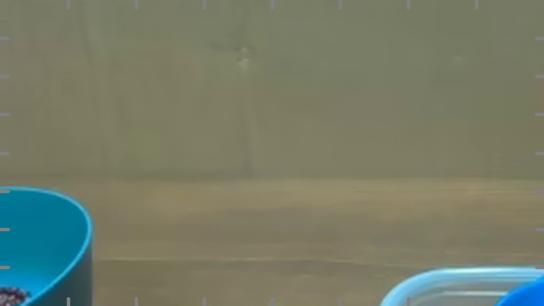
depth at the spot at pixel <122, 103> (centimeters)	67
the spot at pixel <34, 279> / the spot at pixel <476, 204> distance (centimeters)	35
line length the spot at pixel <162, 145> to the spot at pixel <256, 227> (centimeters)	16
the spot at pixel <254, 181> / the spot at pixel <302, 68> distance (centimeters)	12
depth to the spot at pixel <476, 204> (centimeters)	57
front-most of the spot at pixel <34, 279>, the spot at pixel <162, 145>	spot at pixel <34, 279>
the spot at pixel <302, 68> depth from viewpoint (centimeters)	62
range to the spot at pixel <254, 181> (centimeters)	66
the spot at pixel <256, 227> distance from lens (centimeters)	57
